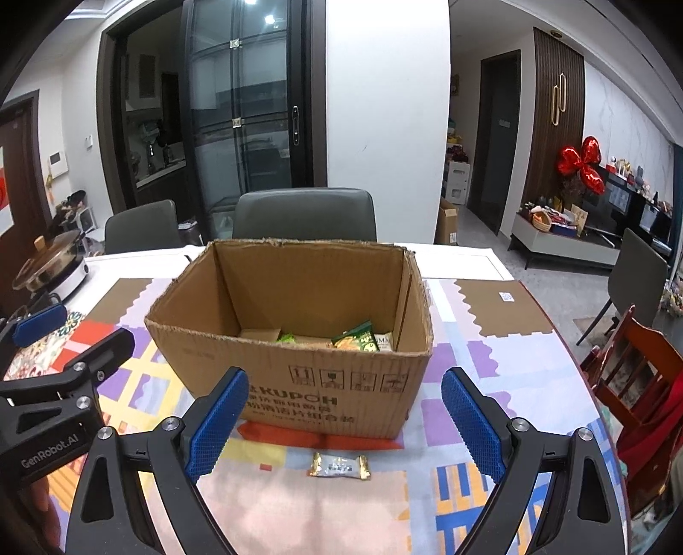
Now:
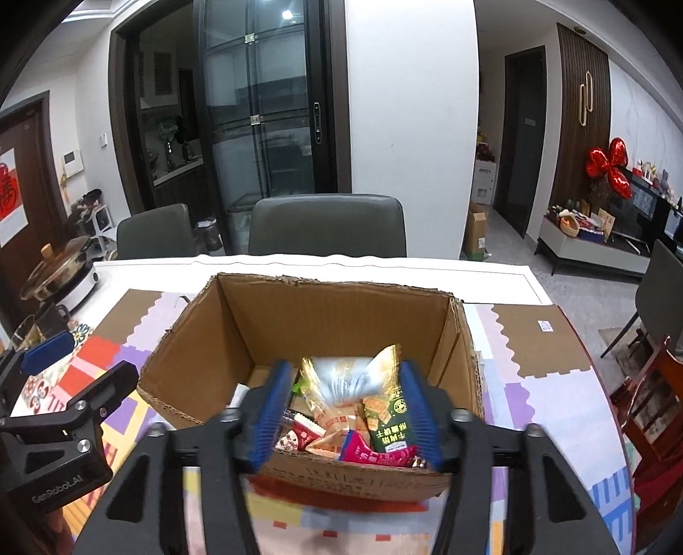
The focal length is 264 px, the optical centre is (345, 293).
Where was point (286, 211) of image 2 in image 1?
[267, 204]
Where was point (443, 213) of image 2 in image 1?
[415, 209]
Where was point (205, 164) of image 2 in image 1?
[187, 167]
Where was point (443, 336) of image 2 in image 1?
[401, 287]
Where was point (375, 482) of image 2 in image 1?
[346, 381]
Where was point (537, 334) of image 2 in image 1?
[498, 303]
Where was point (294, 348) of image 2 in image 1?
[276, 309]
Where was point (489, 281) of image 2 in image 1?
[452, 261]
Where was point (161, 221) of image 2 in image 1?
[149, 217]
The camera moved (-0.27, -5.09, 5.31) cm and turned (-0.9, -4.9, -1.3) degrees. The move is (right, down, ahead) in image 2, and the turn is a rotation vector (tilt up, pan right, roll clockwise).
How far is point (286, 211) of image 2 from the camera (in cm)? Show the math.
Same point in image 1: (267, 204)
Lens distortion: too large to triangulate
Depth by eye ≈ 59.4 cm
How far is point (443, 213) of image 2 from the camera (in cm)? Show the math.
Same point in image 1: (415, 209)
Lens distortion: too large to triangulate
Depth by eye ≈ 123.0 cm
